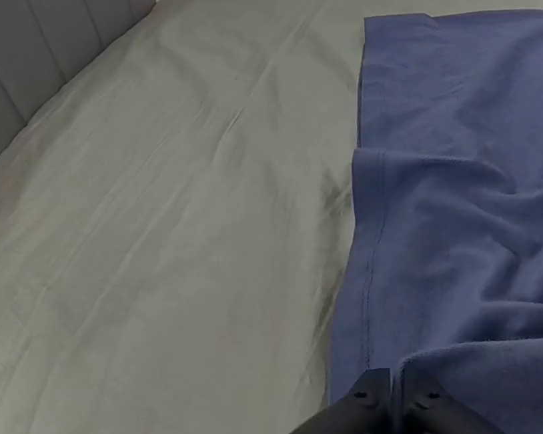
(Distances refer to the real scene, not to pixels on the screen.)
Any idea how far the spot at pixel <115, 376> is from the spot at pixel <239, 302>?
In the real scene, the spot at pixel <115, 376> and the spot at pixel <239, 302> are separated by 9.2 centimeters, point to point.

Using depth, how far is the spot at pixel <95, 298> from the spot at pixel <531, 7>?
The distance from the spot at pixel <95, 298> to the spot at pixel <531, 7> is 55.9 centimeters.

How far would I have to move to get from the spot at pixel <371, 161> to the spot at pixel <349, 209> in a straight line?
A string stretched from the spot at pixel <371, 161> to the spot at pixel <349, 209> would measure 3.6 centimeters.

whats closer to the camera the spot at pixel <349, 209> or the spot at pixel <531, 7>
Of the spot at pixel <349, 209> and the spot at pixel <531, 7>, the one in front from the camera's view is the spot at pixel <349, 209>.

